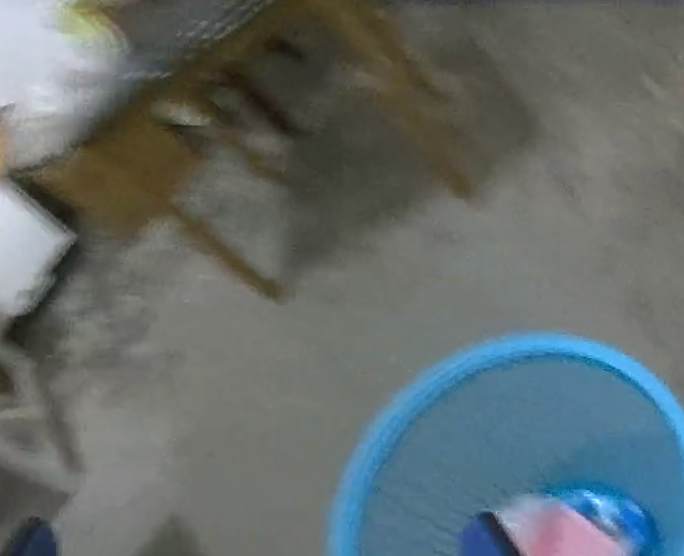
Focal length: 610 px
**Question:** Which of the two, the blue wrapper at (626, 515) or the surface at (323, 531), is further from the camera? Tell me briefly.
**Answer:** Probably the surface at (323, 531).

**Question:** Which of the two, the surface at (212, 167) or the surface at (590, 209), is further from the camera? Tell me briefly.
**Answer:** Probably the surface at (212, 167).

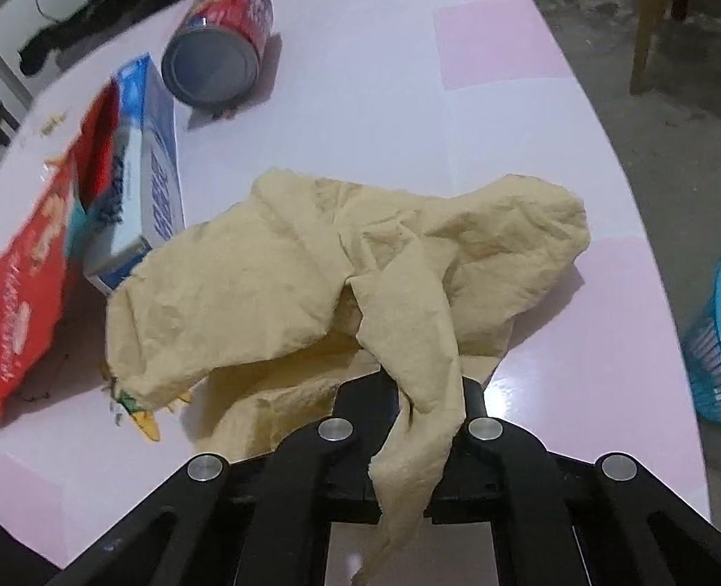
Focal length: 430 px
**Question:** Which of the two, the surface at (499, 37) or the surface at (666, 355), is further from the camera? Tell me briefly.
**Answer:** Probably the surface at (499, 37).

**Question:** Which of the two, the surface at (530, 413) or the table at (404, 65), is further from the camera? Tell me briefly.
**Answer:** Probably the table at (404, 65).

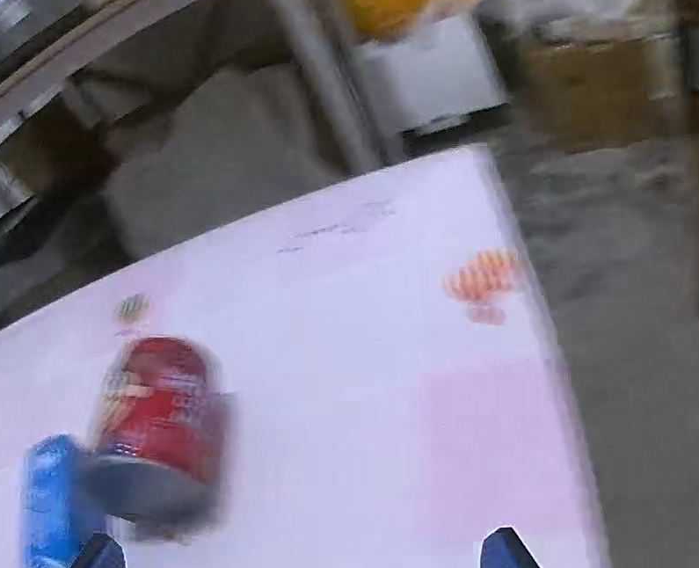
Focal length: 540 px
**Question:** Which of the two, the cluttered shelf table at (133, 1) or the red can at (159, 423), is further from the camera? Tell me briefly.
**Answer:** Probably the cluttered shelf table.

**Question:** Which of the two, the surface at (525, 44) or the surface at (171, 537), is further from the camera? Tell me briefly.
**Answer:** Probably the surface at (525, 44).

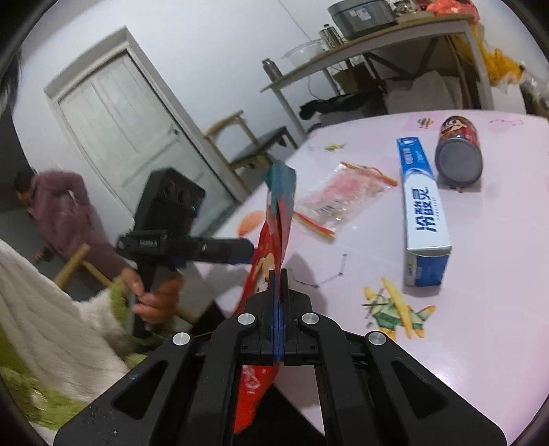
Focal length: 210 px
**Question:** Which of the two, the blue toothpaste box at (423, 206) or the surface at (384, 122), is further from the camera? Tell me briefly.
**Answer:** Probably the surface at (384, 122).

**Question:** Which of the two, the surface at (219, 72) or the surface at (345, 287), is further from the camera? Tell me briefly.
**Answer:** Probably the surface at (219, 72).

